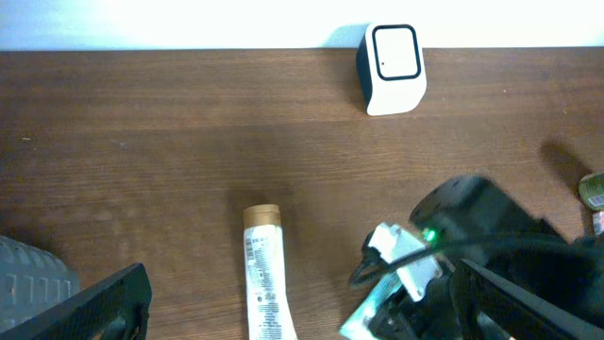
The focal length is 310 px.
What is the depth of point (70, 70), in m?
0.467
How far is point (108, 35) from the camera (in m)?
0.465
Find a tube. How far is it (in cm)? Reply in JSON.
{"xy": [269, 316], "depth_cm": 34.9}
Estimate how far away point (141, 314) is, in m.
0.092
